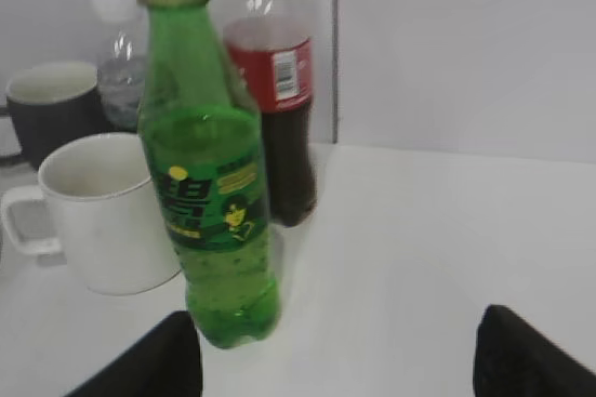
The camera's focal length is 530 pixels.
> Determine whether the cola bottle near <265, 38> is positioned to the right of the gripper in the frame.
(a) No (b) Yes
(a)
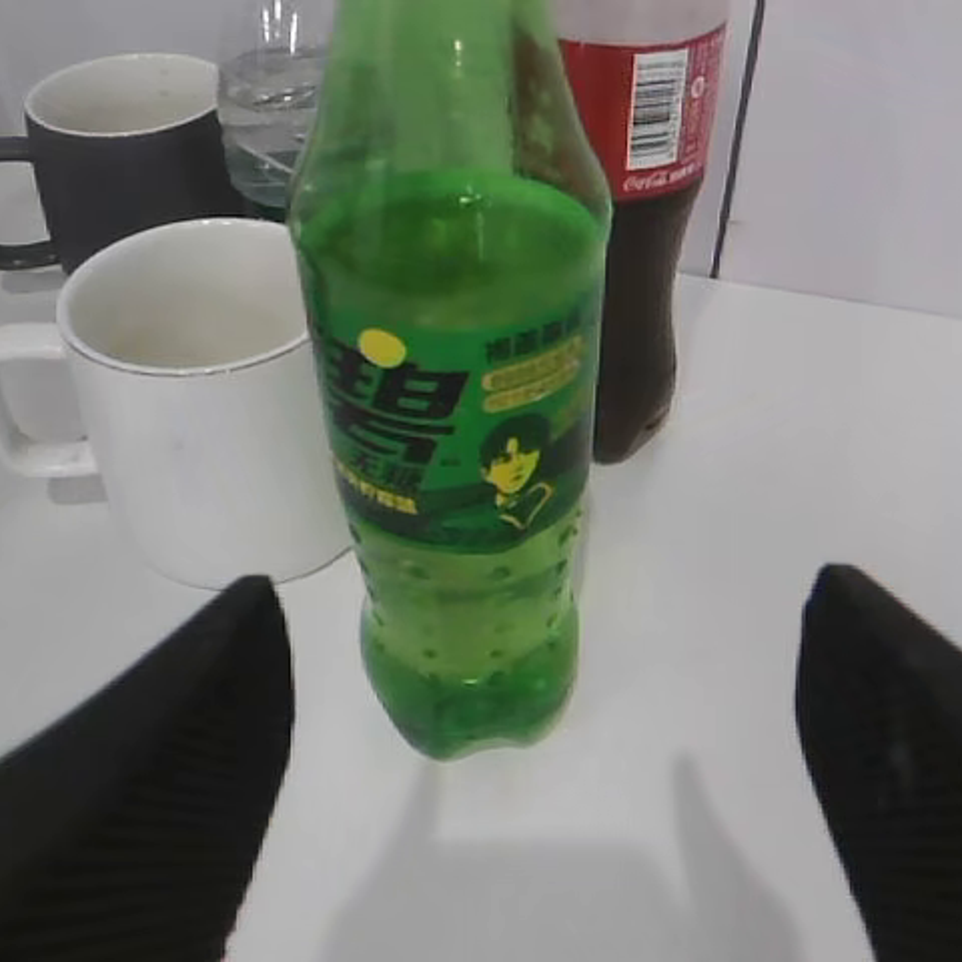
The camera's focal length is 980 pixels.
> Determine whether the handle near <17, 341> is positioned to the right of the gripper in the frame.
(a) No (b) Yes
(a)
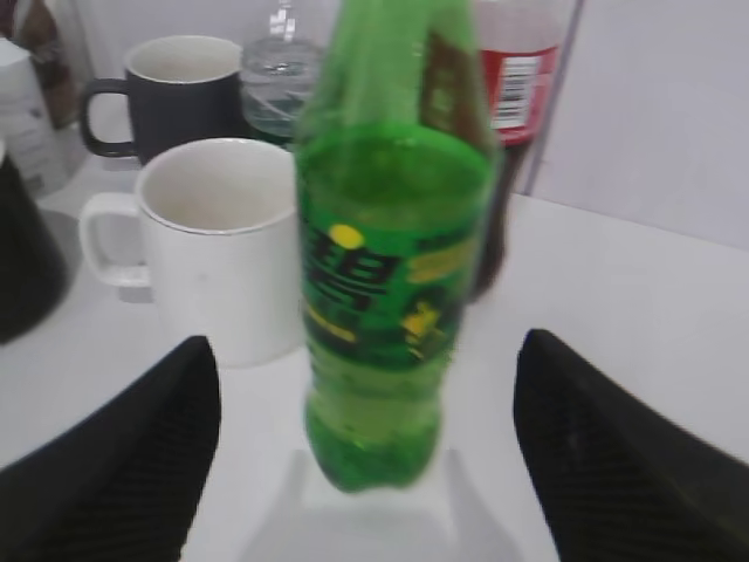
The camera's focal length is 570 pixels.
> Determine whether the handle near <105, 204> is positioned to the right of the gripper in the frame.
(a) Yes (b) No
(b)
